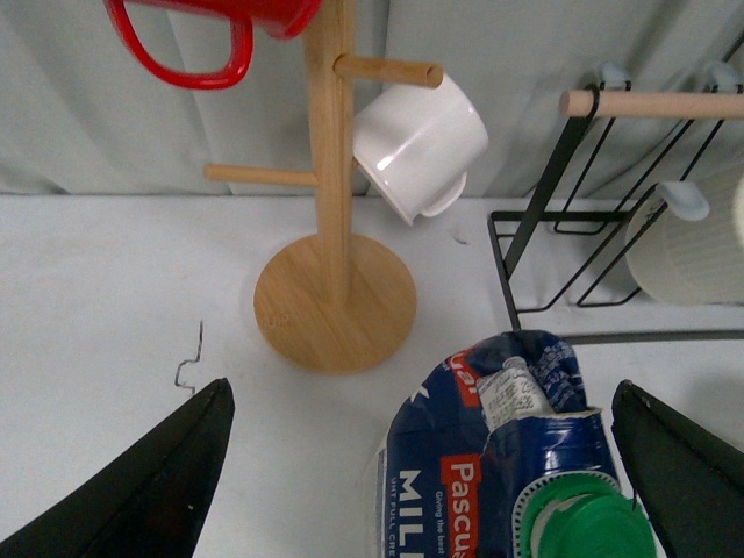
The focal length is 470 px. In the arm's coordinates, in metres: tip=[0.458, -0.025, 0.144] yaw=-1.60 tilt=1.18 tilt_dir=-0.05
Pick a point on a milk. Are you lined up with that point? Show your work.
Milk: at (499, 464)
Going straight down, the gripper lands at: (371, 506)
Gap right in the image ≈ 0.028 m
Gap up in the image ≈ -0.007 m (as if seen from straight overhead; perspective puts the point's pixel above the landing spot)
Image right, in the arm's axes = (cos(yaw), sin(yaw)) = (cos(-1.60), sin(-1.60)) = (-0.029, -1.000)
Image up, in the arm's axes = (-sin(yaw), cos(yaw)) = (1.000, -0.029)
Move = gap right · image right + gap up · image up = 0.028 · (-0.029, -1.000) + (-0.007) · (1.000, -0.029) = (-0.008, -0.028) m
Goal = tip + move = (0.458, -0.025) + (-0.008, -0.028) = (0.450, -0.053) m
Distance to move = √((-0.008)² + (-0.028)²) = 0.029 m
Lined up (within 0.02 m)? 0.029 ≥ 0.02, so no
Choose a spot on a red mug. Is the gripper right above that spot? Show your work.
Red mug: at (242, 47)
Going straight down, the gripper lands at: (371, 506)
Gap right in the image ≈ -0.056 m
Gap up in the image ≈ 0.117 m
Image right, in the arm's axes = (cos(yaw), sin(yaw)) = (cos(-1.60), sin(-1.60)) = (-0.029, -1.000)
Image up, in the arm's axes = (-sin(yaw), cos(yaw)) = (1.000, -0.029)
Move = gap right · image right + gap up · image up = -0.056 · (-0.029, -1.000) + 0.117 · (1.000, -0.029) = (0.119, 0.053) m
Goal = tip + move = (0.458, -0.025) + (0.119, 0.053) = (0.577, 0.028) m
Distance to move = √(0.119² + 0.053²) = 0.130 m
Lined up (within 0.02 m)? 0.130 ≥ 0.02, so no
